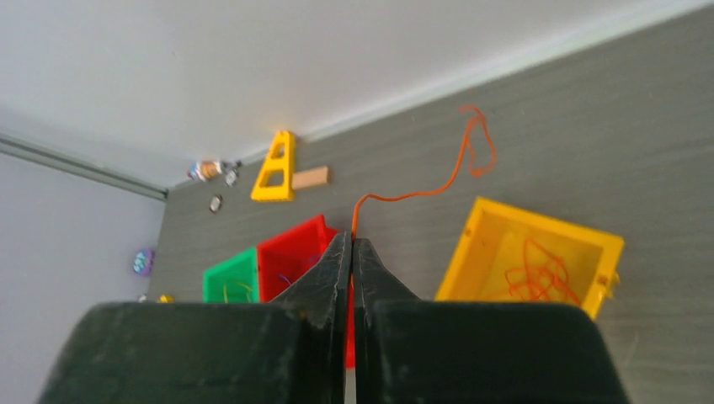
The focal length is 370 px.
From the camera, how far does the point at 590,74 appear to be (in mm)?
391

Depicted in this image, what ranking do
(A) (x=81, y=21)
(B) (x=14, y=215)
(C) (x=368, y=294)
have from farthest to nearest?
(B) (x=14, y=215) > (A) (x=81, y=21) > (C) (x=368, y=294)

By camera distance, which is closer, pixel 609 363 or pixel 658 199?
pixel 609 363

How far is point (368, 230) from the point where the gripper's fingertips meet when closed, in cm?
35.3

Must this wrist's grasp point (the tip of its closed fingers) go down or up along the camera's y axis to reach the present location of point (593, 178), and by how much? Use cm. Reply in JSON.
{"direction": "up", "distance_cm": 4.2}

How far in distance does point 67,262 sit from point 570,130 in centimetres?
93.2

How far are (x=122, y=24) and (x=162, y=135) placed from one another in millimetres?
265

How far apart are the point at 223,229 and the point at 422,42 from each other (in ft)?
1.620

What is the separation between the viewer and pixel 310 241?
0.485 meters

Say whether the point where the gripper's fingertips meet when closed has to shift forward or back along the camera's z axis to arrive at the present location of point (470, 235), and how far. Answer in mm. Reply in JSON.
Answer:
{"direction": "forward", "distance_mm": 187}

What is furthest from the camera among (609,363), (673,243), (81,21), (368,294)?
(81,21)

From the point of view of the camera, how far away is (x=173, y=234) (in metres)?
0.808

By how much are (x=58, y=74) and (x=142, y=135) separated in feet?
0.553

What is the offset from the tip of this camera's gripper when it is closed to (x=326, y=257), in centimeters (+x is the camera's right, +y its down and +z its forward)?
(-0.7, 0.1, -3.4)

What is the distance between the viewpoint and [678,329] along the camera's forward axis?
0.962ft

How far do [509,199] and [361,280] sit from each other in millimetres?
350

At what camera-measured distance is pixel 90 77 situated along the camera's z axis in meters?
0.524

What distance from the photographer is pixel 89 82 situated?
535 mm

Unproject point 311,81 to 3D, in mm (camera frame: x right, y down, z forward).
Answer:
(-68, -173, 515)

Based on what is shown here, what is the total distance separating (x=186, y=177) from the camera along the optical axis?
2.778 feet

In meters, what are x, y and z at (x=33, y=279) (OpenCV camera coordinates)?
(-0.635, 0.149, 0.703)

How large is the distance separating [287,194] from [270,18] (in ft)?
0.887

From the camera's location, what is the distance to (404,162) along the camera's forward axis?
500 mm

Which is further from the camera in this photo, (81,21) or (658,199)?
(81,21)

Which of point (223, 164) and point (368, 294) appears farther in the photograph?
point (223, 164)

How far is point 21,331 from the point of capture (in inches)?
26.68

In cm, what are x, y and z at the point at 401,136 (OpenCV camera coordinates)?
(6.0, -9.4, 51.7)
